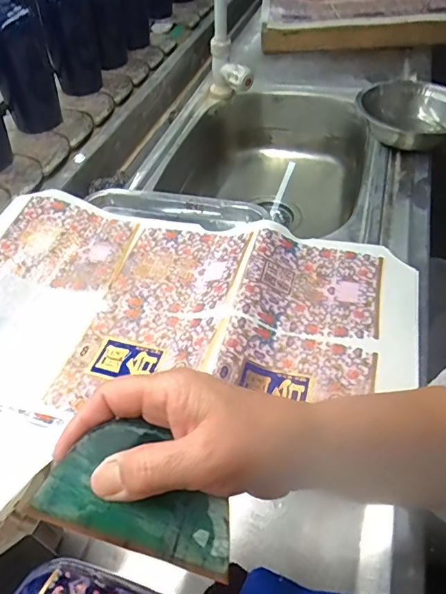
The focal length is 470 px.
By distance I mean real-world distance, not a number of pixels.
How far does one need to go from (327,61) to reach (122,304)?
0.80 metres

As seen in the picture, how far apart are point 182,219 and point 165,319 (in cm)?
17.0

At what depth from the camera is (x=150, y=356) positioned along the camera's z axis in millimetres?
468

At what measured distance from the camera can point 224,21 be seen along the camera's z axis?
0.80 metres

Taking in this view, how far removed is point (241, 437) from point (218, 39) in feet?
2.63

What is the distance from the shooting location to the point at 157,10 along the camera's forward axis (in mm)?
1189

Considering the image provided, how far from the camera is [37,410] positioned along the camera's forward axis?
43.1 cm

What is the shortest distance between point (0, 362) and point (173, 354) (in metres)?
0.17

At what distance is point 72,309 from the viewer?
0.52 m

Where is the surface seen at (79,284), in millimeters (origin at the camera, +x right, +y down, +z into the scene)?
(-163, -14, 541)

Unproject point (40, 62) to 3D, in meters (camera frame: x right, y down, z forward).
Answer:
(-0.279, -0.358, 0.725)

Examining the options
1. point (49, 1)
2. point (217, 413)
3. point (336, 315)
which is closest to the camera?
point (217, 413)

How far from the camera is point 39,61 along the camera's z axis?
28.52 inches

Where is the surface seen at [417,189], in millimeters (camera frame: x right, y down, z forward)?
(260, -144, 635)

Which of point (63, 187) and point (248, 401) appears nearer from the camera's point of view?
point (248, 401)

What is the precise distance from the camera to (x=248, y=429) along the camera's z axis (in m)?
0.23

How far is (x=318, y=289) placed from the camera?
1.689 feet

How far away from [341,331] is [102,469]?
29.9 centimetres

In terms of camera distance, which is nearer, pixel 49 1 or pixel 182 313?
pixel 182 313

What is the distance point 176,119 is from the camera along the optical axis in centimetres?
86.9

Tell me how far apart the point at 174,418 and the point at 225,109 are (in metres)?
0.76

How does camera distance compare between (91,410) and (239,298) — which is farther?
(239,298)

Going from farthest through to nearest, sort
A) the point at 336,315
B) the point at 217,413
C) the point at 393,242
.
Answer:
the point at 393,242 > the point at 336,315 > the point at 217,413
